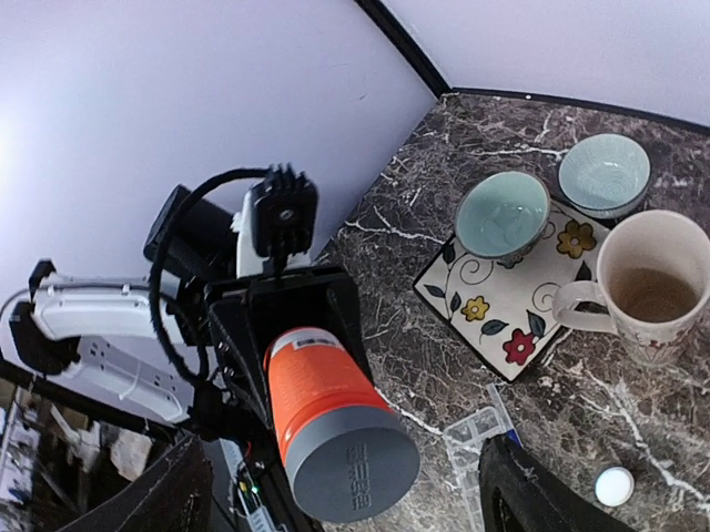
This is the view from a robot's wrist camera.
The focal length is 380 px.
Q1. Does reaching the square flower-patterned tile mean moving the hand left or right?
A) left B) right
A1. B

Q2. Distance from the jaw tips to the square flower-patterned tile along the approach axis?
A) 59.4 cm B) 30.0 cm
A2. B

